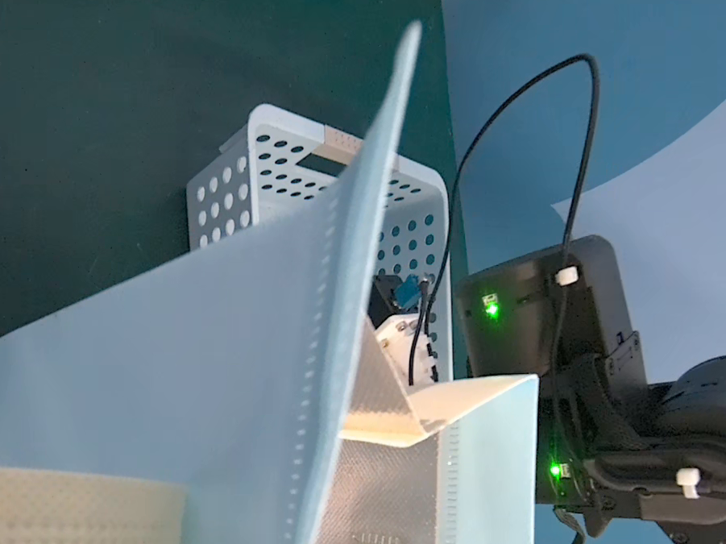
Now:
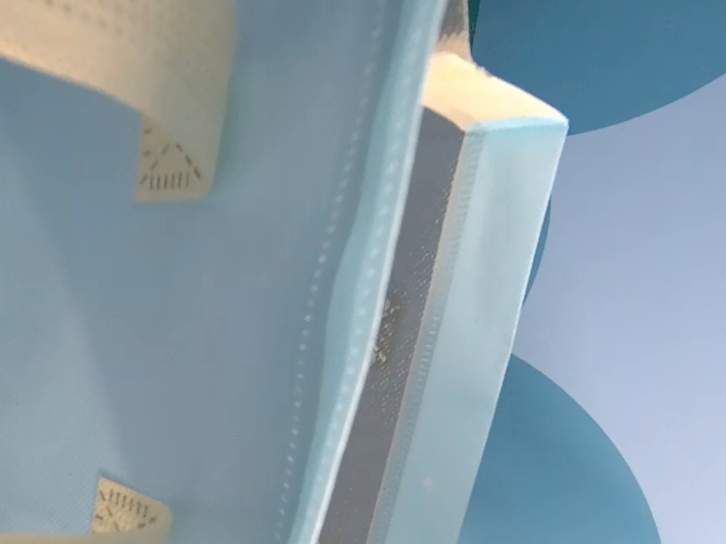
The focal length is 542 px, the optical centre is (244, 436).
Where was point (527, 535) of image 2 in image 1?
out of view
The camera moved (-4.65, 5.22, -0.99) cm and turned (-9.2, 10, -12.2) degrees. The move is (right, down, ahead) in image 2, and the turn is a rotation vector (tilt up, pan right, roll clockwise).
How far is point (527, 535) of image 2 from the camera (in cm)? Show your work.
Same point in image 1: out of view, so can't triangulate
Depth by eye: about 68.2 cm
